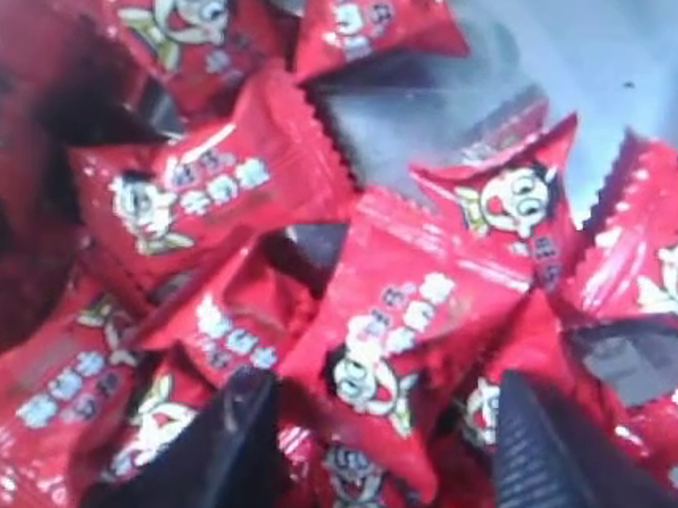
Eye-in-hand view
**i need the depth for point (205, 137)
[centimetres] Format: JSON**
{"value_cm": 12.0}

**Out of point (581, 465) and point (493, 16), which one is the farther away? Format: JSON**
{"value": "point (493, 16)"}

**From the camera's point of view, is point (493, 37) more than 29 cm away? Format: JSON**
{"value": false}

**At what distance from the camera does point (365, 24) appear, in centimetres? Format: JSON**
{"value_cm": 11.3}

